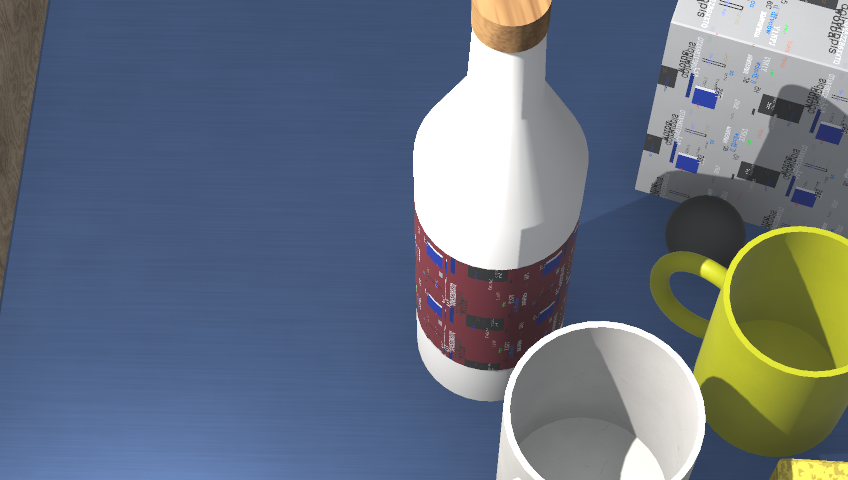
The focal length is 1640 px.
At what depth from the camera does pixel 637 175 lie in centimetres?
92.1

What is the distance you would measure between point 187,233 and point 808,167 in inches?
13.21

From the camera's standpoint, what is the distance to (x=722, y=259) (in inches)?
33.97

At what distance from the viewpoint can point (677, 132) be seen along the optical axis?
0.854 metres

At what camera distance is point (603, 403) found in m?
0.829

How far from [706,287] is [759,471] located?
10.7 cm

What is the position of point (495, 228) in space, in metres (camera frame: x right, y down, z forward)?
(0.030, -0.005, 0.692)

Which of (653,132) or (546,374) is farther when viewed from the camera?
(653,132)

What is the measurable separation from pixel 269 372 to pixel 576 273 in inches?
6.87

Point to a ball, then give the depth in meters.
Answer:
(706, 229), 0.858 meters

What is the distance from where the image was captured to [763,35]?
0.773 meters

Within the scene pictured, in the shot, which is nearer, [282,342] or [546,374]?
[546,374]

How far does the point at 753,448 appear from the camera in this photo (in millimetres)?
837

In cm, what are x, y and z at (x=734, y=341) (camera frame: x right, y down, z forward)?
(14.5, 4.7, 76.7)

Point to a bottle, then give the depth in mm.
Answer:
(495, 205), 685 mm

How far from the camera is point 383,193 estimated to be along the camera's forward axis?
0.917 metres

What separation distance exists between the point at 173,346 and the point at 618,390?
9.39 inches

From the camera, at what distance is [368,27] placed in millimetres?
970

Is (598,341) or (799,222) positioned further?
(799,222)
